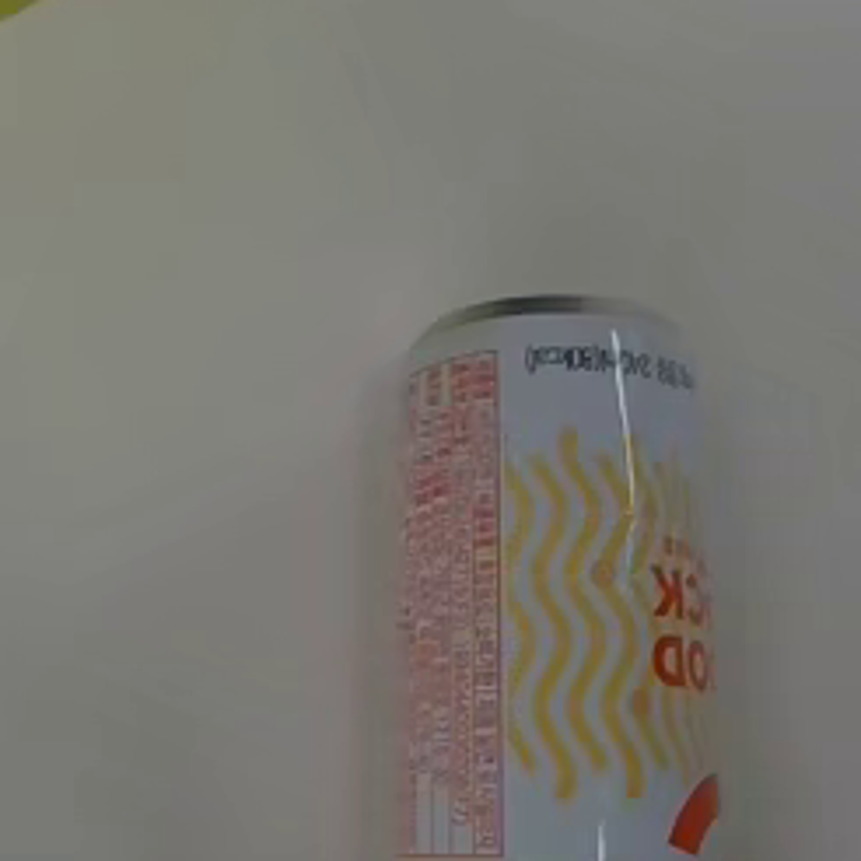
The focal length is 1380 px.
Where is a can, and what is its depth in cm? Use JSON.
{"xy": [565, 757], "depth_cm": 19.8}
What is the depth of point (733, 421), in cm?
26.0
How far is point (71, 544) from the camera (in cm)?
26.7
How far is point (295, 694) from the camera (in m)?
0.252
